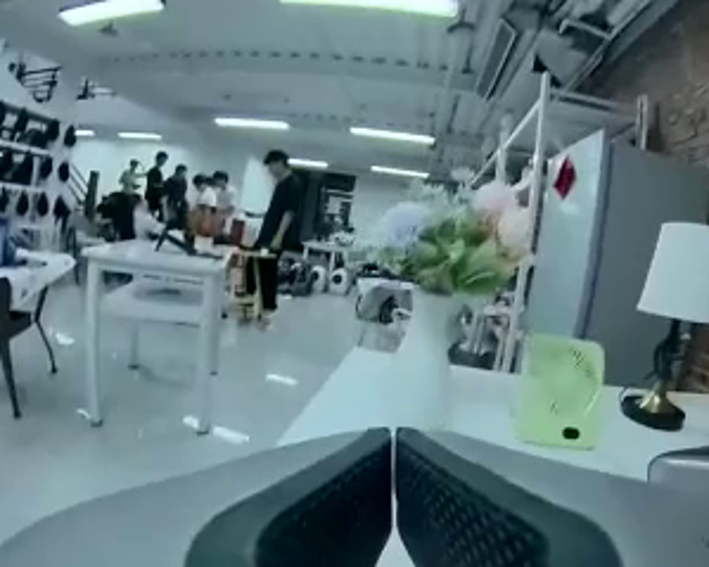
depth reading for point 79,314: 2678 mm.
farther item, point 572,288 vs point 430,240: Point 572,288.
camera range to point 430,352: 442 mm.
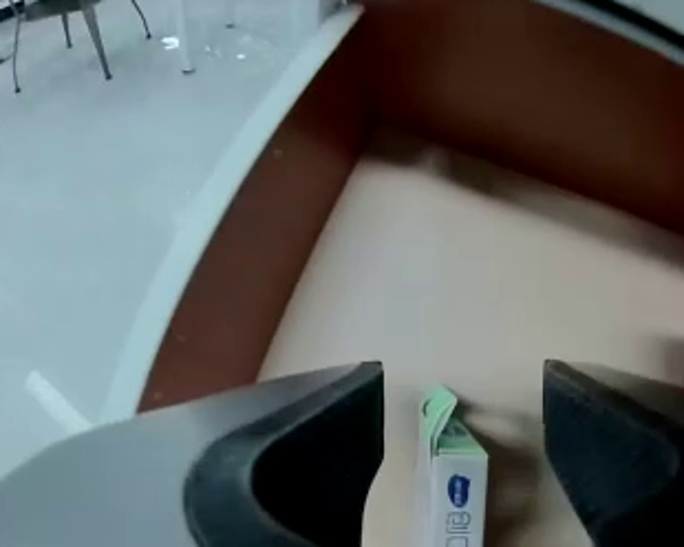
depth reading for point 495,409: 182 mm.
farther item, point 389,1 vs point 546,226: Point 546,226.
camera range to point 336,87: 154 mm.
